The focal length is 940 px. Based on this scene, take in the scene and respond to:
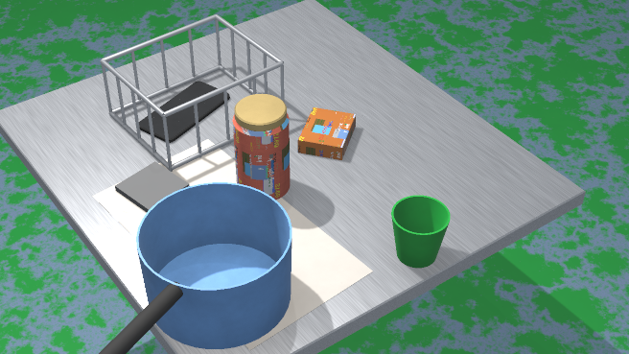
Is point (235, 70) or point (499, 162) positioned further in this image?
point (235, 70)

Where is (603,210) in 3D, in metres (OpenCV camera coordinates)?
(0.773, 0.090, 2.524)

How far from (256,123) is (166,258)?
0.228m

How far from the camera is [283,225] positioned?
1.259 metres

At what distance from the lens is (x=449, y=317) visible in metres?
2.235

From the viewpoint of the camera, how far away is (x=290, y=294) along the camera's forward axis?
1265 mm

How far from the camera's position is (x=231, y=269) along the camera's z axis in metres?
1.315

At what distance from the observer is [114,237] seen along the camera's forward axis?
136.9cm

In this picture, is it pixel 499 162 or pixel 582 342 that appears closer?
pixel 499 162

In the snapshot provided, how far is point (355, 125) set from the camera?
156.7 cm

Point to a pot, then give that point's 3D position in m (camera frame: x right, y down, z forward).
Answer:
(209, 255), at (-0.149, 0.112, 1.335)

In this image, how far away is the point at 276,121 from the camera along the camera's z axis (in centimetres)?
133.5

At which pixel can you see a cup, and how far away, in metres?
[419, 221], 1.346 metres

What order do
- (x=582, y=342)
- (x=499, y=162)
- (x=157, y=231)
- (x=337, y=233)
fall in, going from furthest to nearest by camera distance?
1. (x=582, y=342)
2. (x=499, y=162)
3. (x=337, y=233)
4. (x=157, y=231)

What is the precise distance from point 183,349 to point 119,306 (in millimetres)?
1089

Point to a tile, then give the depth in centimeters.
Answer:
(150, 185), 144.1 centimeters

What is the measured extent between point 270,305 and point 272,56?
1.595 ft

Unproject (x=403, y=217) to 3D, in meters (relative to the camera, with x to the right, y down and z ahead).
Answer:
(0.126, 0.057, 1.335)

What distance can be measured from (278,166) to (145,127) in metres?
0.291

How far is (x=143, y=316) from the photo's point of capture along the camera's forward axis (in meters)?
1.086

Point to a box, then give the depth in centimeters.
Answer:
[327, 133], 151.4 centimeters
